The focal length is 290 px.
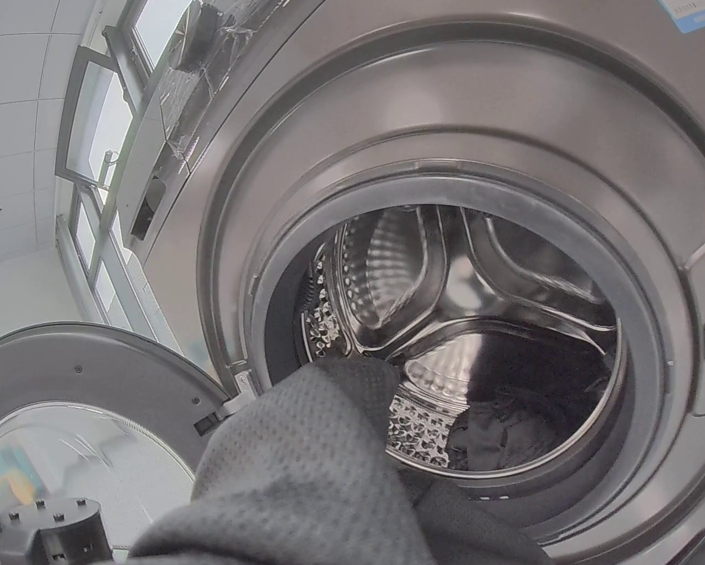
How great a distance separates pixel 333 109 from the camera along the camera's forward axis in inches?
6.15

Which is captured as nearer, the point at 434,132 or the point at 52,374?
the point at 434,132

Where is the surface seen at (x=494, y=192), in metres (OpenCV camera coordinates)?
(0.066, -0.042, 0.128)

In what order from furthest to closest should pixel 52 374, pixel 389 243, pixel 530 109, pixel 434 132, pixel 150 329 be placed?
pixel 150 329, pixel 389 243, pixel 52 374, pixel 434 132, pixel 530 109

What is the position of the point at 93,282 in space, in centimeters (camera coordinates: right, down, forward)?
(-311.1, -5.7, 264.5)

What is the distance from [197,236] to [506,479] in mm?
385

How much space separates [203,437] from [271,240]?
21.4 cm

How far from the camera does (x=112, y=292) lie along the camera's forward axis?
242.1 cm

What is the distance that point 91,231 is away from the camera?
2285 millimetres

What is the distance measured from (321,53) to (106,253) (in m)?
3.066

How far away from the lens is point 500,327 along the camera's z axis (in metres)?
0.417

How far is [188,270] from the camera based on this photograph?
0.270m

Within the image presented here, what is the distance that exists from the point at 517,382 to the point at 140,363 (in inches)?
20.24

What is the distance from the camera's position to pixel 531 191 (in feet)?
0.395

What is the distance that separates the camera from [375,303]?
0.526 meters

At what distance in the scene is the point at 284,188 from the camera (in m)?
0.193

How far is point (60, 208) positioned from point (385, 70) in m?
4.177

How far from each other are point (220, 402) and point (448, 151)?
298 mm

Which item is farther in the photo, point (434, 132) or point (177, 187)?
point (177, 187)

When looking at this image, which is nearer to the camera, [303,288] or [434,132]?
[434,132]

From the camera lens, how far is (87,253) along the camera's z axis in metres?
2.530

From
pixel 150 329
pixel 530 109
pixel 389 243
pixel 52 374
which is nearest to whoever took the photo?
pixel 530 109

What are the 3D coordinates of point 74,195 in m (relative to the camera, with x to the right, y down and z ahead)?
(-3.063, -1.070, 2.274)
